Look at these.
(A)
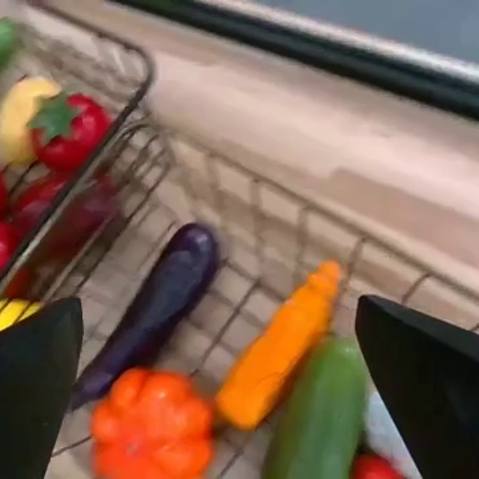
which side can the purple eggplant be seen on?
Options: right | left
left
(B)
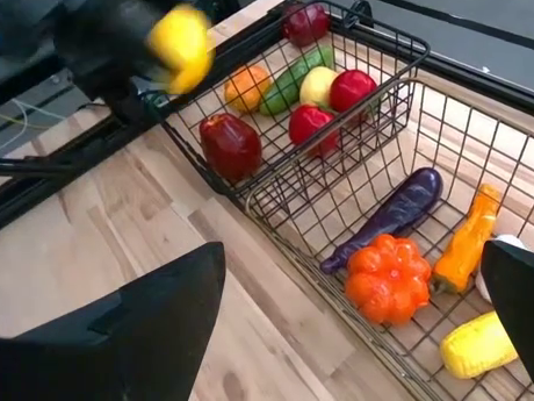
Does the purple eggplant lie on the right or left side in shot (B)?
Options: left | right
right
